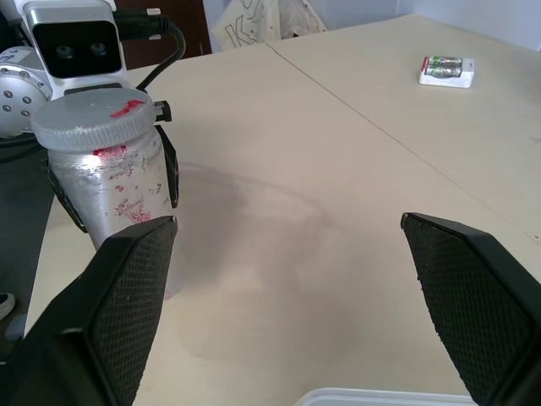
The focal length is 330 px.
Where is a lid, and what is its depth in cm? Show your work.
Pixel: (89, 120)
Endpoints: (34, 131), (153, 107)
Size in pixels = √((153 - 34)² + (131 - 107)²) = 121 px
Actual size ≈ 5.3 cm
Depth = focal length · actual size / size in pixels = 330 · 5.3 / 121 = 14.5 cm
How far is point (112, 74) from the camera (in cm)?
21.0
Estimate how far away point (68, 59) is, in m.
0.192
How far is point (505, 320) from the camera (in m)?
0.060
